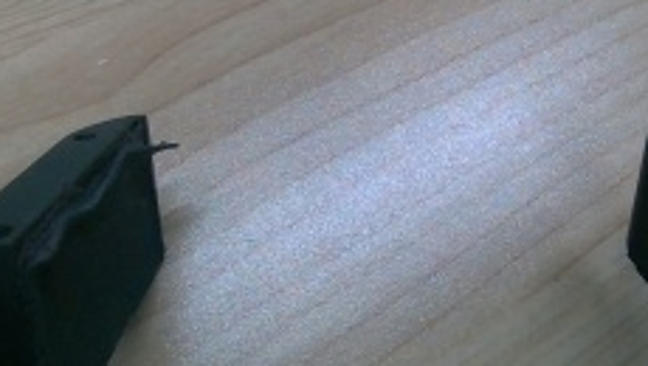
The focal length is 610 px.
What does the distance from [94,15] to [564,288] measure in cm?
10.3

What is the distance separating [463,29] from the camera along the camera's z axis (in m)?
0.127

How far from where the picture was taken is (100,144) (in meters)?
0.081

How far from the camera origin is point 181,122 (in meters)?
0.114

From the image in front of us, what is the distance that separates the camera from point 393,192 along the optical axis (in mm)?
111

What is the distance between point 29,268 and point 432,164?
2.82 inches

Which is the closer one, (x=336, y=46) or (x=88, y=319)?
(x=88, y=319)

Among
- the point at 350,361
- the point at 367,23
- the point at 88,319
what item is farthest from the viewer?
the point at 367,23

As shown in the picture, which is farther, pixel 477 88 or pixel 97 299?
pixel 477 88

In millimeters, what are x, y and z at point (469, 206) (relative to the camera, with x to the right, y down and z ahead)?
(27, 4, 110)

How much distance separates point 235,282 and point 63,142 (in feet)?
0.117

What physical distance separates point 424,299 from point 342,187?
2.4 cm

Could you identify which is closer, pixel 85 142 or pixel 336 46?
pixel 85 142

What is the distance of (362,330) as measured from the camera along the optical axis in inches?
3.94

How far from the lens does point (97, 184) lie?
7.6cm

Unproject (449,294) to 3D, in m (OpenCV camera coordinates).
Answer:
(0.021, 0.019, 0.103)

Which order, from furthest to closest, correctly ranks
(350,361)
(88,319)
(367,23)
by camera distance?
(367,23) → (350,361) → (88,319)

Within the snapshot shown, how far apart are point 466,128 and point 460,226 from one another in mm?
21

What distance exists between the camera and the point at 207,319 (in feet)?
0.326

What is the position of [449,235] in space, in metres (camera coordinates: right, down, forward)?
(0.022, 0.009, 0.108)

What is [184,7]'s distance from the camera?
125 mm

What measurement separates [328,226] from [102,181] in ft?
0.139

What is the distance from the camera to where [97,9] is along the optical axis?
12.3cm
